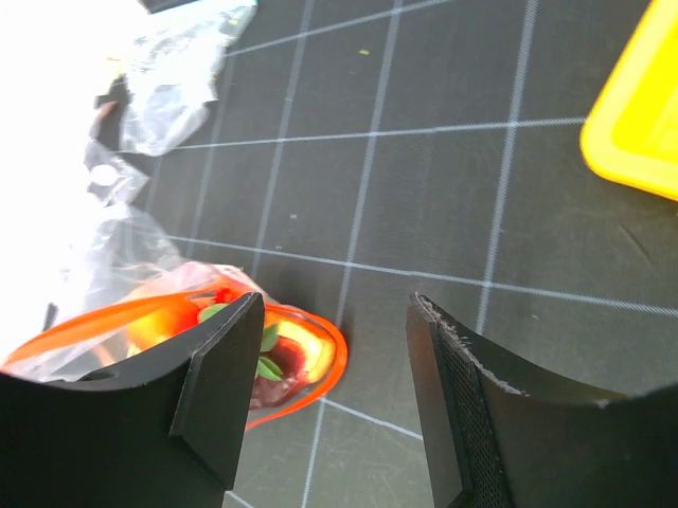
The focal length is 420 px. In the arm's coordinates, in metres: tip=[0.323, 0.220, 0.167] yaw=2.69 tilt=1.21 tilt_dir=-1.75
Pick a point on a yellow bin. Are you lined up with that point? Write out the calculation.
Yellow bin: at (629, 132)
Spot straight below the gripper: (470, 328)
Error right in the picture ≈ 0.100 m
Error up in the picture ≈ 0.089 m
Picture right, in the arm's axes = (cos(yaw), sin(yaw)) = (cos(2.69), sin(2.69)) = (-0.900, 0.436)
Picture up, in the arm's axes = (-sin(yaw), cos(yaw)) = (-0.436, -0.900)
Move = error right · picture right + error up · picture up = 0.100 · (-0.900, 0.436) + 0.089 · (-0.436, -0.900) = (-0.129, -0.037) m
Target = tip + move = (0.323, 0.220) + (-0.129, -0.037) = (0.194, 0.183) m
Length of the move = √((-0.129)² + (-0.037)²) = 0.134 m
Lined up (within 0.02 m)? 0.134 ≥ 0.02, so no
